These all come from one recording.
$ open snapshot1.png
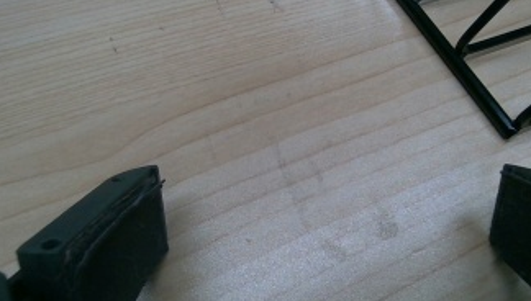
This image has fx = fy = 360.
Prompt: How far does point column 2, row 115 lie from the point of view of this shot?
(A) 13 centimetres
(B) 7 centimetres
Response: A

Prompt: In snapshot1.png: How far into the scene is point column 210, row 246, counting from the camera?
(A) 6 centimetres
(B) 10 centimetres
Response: B

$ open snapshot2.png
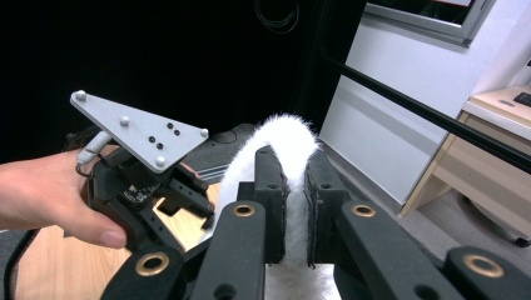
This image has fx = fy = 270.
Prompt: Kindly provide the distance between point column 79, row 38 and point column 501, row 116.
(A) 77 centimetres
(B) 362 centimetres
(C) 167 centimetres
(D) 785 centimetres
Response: C

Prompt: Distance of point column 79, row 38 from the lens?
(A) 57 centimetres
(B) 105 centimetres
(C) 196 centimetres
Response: B

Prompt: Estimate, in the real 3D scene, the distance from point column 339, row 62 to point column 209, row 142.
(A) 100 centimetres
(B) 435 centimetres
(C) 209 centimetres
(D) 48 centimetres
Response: A

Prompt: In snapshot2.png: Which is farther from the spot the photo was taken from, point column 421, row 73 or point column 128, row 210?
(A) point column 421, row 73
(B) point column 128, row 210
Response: A

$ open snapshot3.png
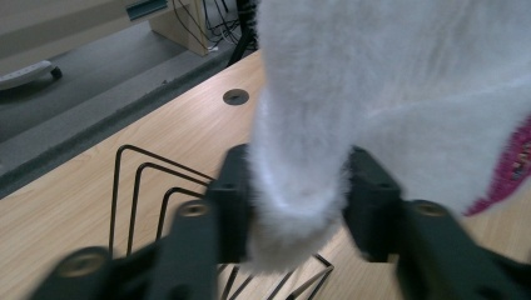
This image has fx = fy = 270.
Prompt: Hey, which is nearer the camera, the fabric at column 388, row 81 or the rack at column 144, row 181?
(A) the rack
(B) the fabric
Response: B

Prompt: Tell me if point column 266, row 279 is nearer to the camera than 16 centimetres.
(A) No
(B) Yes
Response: A

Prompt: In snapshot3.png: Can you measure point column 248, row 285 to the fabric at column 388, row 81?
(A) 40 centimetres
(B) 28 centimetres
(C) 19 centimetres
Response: B

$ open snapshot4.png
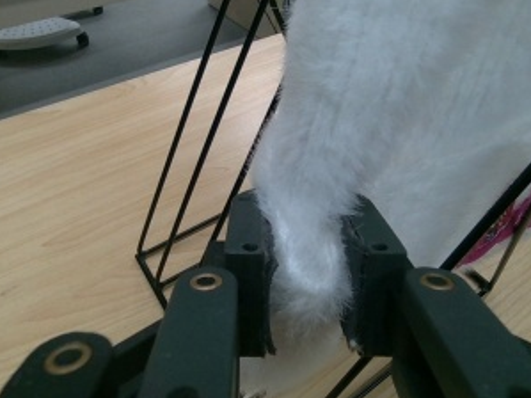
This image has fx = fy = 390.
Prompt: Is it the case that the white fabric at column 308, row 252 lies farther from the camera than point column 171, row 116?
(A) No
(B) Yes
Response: A

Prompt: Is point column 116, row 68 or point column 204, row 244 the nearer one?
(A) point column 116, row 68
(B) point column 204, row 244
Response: B

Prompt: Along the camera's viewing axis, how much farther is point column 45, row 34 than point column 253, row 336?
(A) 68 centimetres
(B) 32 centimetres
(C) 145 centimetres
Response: C

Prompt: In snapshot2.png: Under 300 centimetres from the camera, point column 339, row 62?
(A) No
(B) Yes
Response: B

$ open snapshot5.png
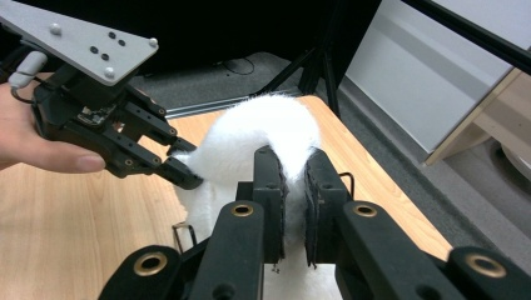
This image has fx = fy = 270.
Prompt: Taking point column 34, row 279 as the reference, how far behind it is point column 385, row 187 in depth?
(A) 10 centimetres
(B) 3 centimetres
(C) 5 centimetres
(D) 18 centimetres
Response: D

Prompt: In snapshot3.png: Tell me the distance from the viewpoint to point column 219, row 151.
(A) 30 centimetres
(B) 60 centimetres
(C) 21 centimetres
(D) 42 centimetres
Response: D

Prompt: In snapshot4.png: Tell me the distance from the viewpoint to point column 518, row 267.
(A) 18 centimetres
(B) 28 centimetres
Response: B

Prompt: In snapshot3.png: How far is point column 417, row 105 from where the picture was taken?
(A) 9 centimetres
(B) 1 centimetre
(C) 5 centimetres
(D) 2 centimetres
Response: A

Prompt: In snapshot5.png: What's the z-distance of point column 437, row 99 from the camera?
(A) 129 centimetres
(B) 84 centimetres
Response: A

